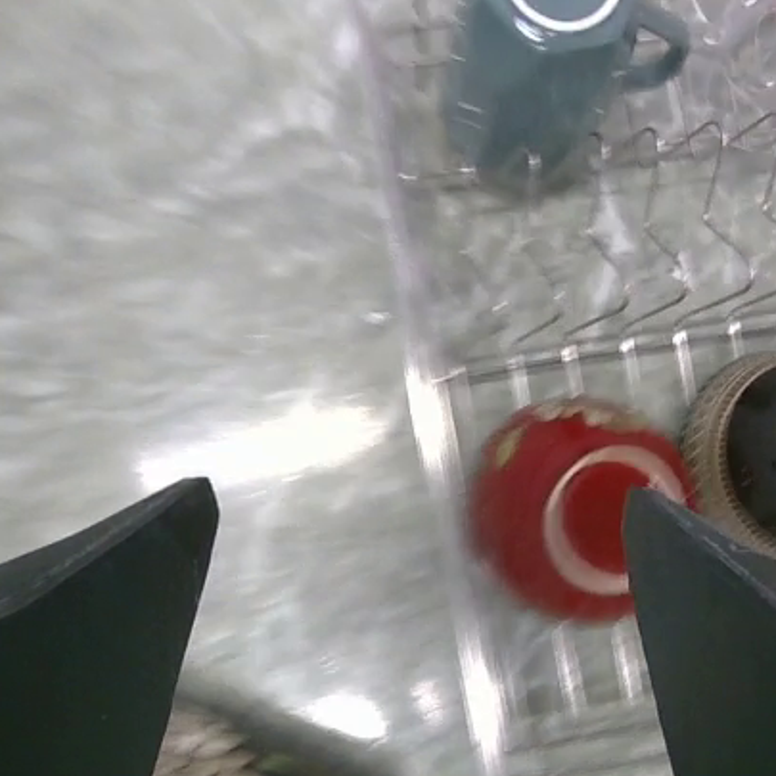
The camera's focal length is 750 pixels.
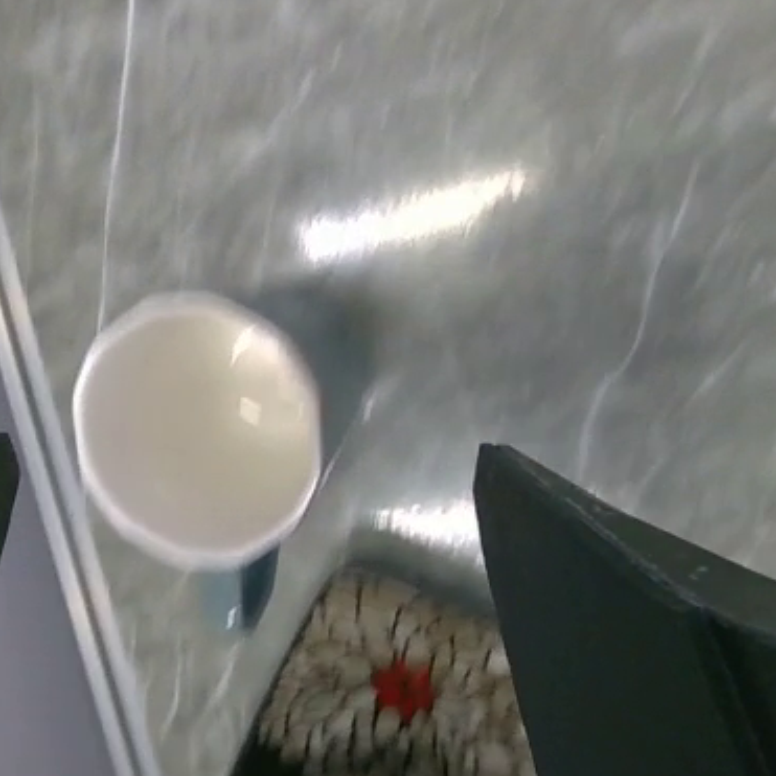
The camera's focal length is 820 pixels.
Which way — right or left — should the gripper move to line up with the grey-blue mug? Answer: left
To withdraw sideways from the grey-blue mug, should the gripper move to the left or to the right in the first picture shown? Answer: left
